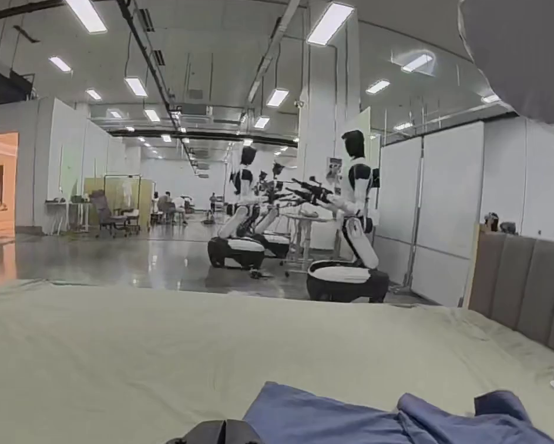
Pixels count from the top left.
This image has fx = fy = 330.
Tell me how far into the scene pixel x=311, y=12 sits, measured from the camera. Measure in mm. 6209 mm
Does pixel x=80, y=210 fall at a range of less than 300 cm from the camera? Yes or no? No
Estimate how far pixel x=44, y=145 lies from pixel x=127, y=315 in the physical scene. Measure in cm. 719.0 cm
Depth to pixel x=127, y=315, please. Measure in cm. 82.0 cm
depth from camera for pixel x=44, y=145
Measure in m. 6.008 m
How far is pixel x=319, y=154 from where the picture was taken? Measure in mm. 6581 mm
